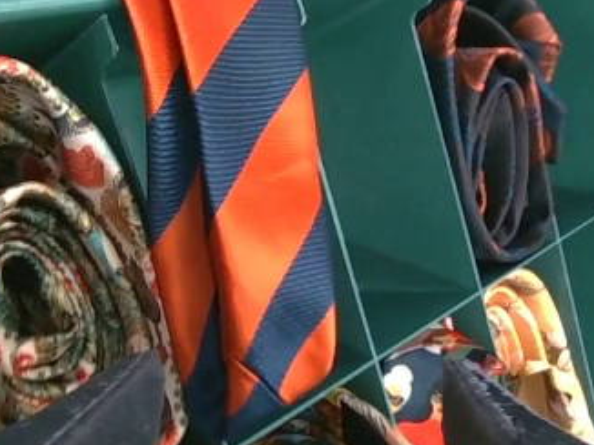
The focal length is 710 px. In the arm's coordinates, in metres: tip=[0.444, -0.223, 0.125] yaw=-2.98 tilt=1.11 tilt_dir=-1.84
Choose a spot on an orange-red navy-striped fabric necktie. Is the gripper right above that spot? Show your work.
Orange-red navy-striped fabric necktie: pixel (199, 61)
Going straight down, the gripper lands at: (245, 363)
Gap right in the picture ≈ -0.017 m
Gap up in the picture ≈ 0.067 m
Picture right, in the arm's axes = (cos(yaw), sin(yaw)) = (cos(-2.98), sin(-2.98)) = (-0.987, -0.161)
Picture up, in the arm's axes = (-sin(yaw), cos(yaw)) = (0.161, -0.987)
Move = gap right * picture right + gap up * picture up = -0.017 * (-0.987, -0.161) + 0.067 * (0.161, -0.987) = (0.028, -0.063) m
Goal = tip + move = (0.444, -0.223) + (0.028, -0.063) = (0.472, -0.286) m
Length of the move = sqrt(0.028^2 + (-0.063)^2) = 0.069 m
Lined up (within 0.02 m)? 0.069 >= 0.02, so no
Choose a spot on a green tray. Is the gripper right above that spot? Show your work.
Green tray: pixel (409, 272)
Going straight down, the gripper lands at: (245, 363)
Gap right in the picture ≈ 0.109 m
Gap up in the picture ≈ 0.030 m
Picture right, in the arm's axes = (cos(yaw), sin(yaw)) = (cos(-2.98), sin(-2.98)) = (-0.987, -0.161)
Picture up, in the arm's axes = (-sin(yaw), cos(yaw)) = (0.161, -0.987)
Move = gap right * picture right + gap up * picture up = 0.109 * (-0.987, -0.161) + 0.030 * (0.161, -0.987) = (-0.103, -0.047) m
Goal = tip + move = (0.444, -0.223) + (-0.103, -0.047) = (0.341, -0.270) m
Length of the move = sqrt((-0.103)^2 + (-0.047)^2) = 0.113 m
Lined up (within 0.02 m)? 0.113 >= 0.02, so no
